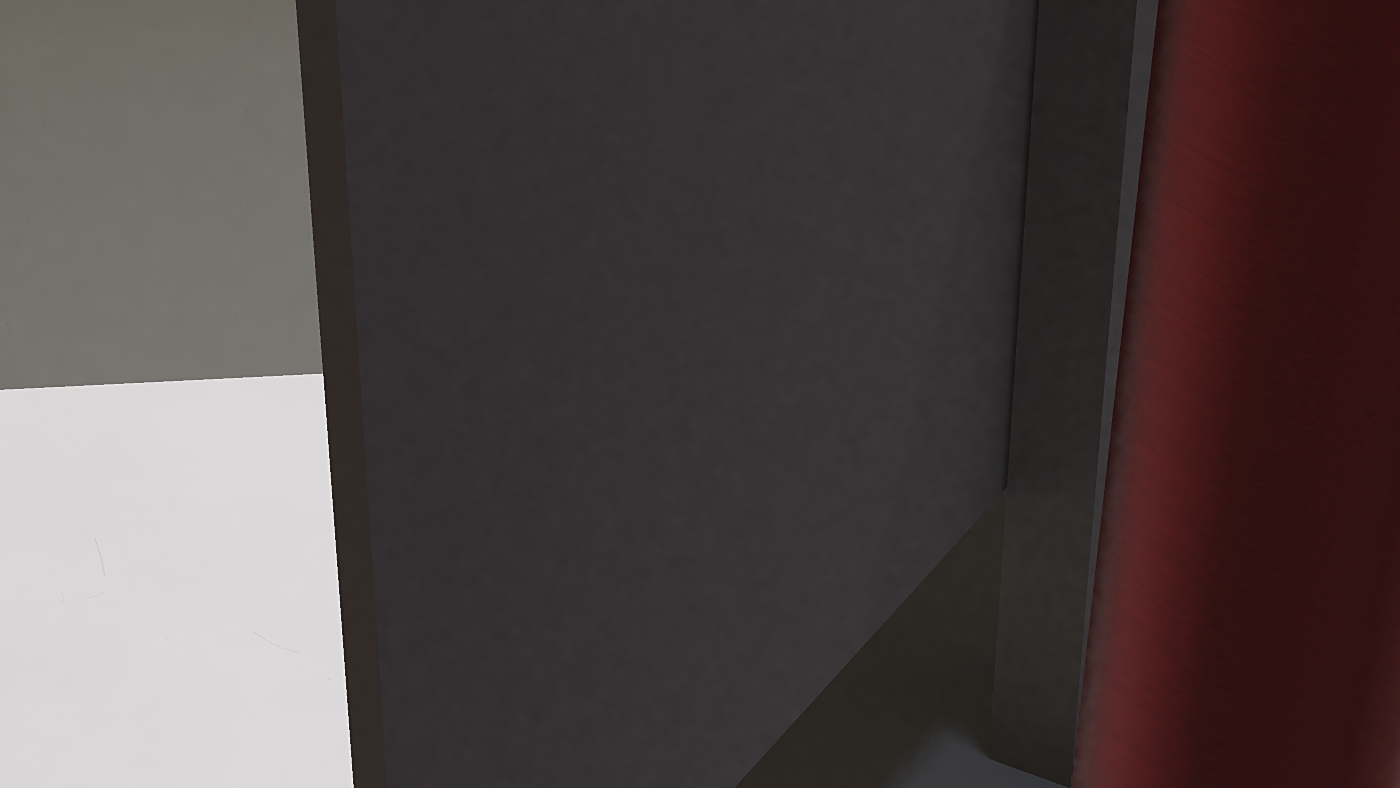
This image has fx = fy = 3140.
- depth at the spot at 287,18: 3.018 m
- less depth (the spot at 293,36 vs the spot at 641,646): the spot at 641,646
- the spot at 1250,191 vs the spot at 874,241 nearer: the spot at 1250,191
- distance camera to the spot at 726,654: 0.704 m
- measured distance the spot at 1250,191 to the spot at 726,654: 0.379 m
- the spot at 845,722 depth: 0.893 m
